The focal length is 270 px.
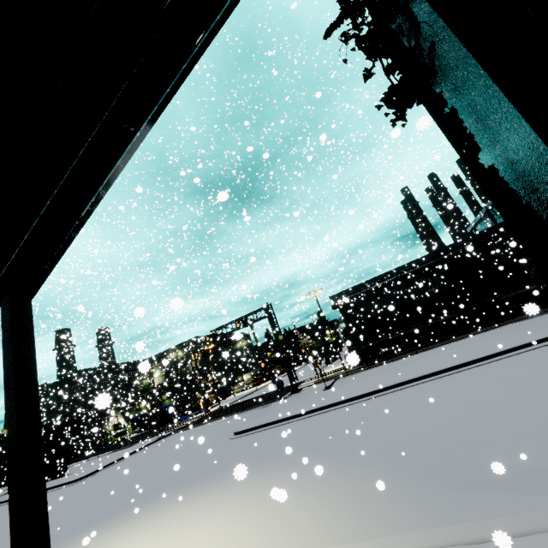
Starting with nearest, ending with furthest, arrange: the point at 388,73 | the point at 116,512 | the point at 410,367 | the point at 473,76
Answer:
the point at 473,76 → the point at 388,73 → the point at 116,512 → the point at 410,367

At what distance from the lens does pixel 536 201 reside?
172 centimetres

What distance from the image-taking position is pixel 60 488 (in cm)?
2283

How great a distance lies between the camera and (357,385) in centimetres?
1798

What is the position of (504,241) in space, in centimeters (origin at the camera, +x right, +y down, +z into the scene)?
(3385, -484, 4019)

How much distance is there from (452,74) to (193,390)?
6213 centimetres

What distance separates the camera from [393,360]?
2364cm

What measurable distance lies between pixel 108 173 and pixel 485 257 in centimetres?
4189

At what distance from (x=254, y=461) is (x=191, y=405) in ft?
160

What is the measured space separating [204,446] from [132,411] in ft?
163

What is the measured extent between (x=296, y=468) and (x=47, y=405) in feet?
232

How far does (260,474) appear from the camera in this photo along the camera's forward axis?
9672mm

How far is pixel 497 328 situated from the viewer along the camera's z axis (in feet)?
69.4

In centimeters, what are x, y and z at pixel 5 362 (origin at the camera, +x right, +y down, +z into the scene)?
(-357, 118, 365)

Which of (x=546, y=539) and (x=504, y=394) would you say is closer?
(x=546, y=539)

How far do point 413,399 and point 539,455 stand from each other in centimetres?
670

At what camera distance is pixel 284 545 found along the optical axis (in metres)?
5.48

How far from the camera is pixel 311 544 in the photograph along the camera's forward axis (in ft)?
17.2

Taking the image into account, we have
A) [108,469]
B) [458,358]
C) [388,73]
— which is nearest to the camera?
[388,73]

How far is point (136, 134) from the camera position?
365 centimetres

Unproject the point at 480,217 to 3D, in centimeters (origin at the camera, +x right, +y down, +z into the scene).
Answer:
(3920, -1063, 5194)

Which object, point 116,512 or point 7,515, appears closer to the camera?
point 116,512

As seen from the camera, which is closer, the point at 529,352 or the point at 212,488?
the point at 212,488
